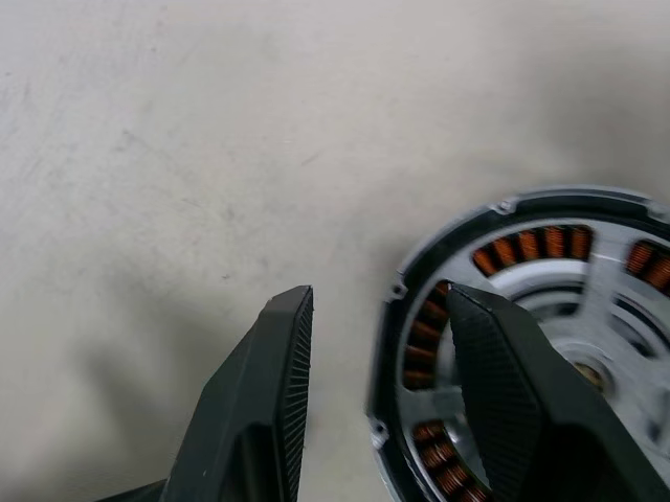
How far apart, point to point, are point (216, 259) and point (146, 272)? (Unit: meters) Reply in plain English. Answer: The vector from point (216, 259) to point (146, 272) has a length of 0.034 m.
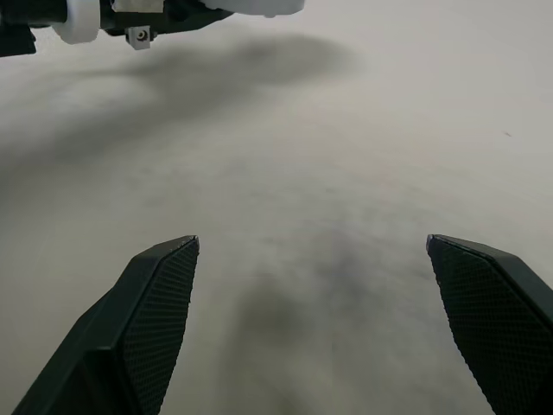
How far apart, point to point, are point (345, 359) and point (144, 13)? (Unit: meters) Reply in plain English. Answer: The vector from point (345, 359) to point (144, 13) has a length of 0.184 m.
